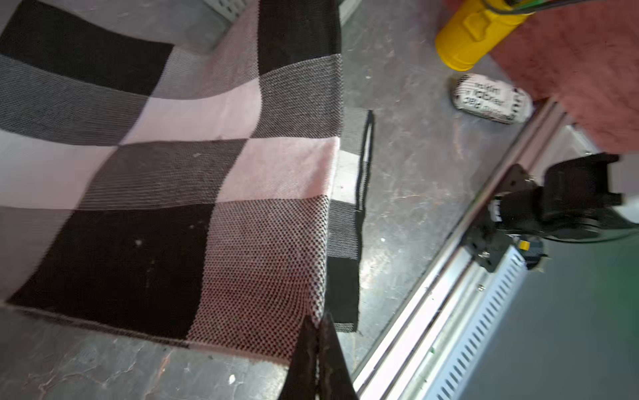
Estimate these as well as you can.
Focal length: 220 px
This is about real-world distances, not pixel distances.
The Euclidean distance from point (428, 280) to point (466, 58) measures 39 cm.
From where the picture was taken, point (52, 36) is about 28 cm away.
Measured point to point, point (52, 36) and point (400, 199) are 51 cm apart.
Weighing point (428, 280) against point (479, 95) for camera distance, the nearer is point (428, 280).
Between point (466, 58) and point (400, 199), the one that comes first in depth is point (400, 199).
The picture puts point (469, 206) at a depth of 39 cm.
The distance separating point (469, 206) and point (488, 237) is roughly 5 cm.
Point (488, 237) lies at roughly 37 cm from the camera.
